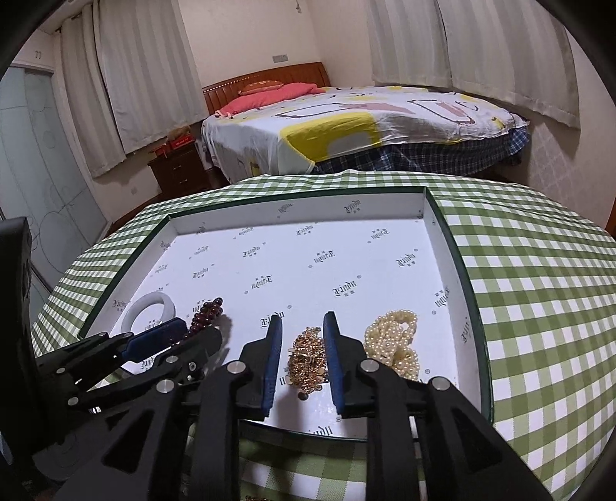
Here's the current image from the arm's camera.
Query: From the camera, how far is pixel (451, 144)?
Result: 526 mm.
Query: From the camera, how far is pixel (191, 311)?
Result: 190 mm.
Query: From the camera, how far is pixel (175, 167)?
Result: 1703 mm.
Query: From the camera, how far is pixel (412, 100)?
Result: 650 mm.
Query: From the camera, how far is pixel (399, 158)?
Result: 470 mm.
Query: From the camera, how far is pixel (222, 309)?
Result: 181 mm.
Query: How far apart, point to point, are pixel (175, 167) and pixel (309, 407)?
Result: 2127 mm.
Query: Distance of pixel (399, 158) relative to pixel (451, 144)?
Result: 249 mm.
